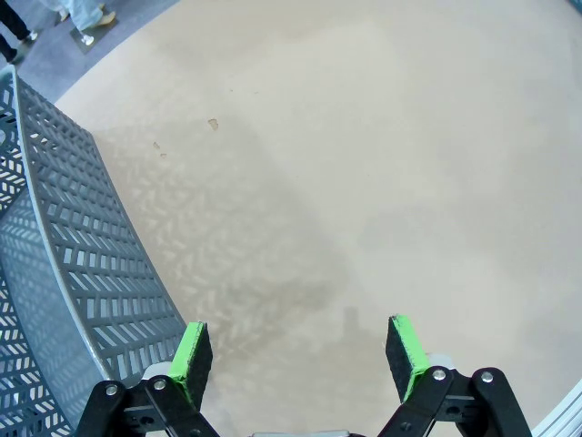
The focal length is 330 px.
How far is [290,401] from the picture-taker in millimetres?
233

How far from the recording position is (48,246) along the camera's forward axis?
0.144 meters

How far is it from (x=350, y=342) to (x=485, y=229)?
0.140 metres

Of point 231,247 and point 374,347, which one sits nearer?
point 374,347

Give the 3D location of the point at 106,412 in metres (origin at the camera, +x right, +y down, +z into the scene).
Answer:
(-0.053, 0.056, 0.073)

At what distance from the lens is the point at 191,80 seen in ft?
0.966

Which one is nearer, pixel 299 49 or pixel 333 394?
pixel 333 394

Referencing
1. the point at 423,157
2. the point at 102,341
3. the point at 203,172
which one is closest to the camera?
the point at 102,341

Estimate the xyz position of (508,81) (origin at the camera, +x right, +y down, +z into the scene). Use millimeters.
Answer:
(214, -135, 250)

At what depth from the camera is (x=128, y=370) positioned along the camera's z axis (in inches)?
5.81

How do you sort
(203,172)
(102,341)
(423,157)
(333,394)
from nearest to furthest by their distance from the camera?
(102,341) < (333,394) < (423,157) < (203,172)

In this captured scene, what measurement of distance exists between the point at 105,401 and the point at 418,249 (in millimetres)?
226

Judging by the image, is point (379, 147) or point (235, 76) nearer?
point (379, 147)

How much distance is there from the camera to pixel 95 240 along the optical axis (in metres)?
0.202

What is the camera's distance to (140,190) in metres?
0.281

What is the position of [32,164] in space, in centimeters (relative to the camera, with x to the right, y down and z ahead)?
(-16.5, -3.6, 16.2)

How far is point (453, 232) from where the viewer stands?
23.7 cm

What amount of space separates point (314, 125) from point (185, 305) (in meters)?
0.184

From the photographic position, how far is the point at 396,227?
244 millimetres

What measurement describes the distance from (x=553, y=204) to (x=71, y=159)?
41.7 cm

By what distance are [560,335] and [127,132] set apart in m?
0.454

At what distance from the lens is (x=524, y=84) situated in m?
0.247

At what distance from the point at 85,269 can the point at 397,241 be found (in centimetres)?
21.8
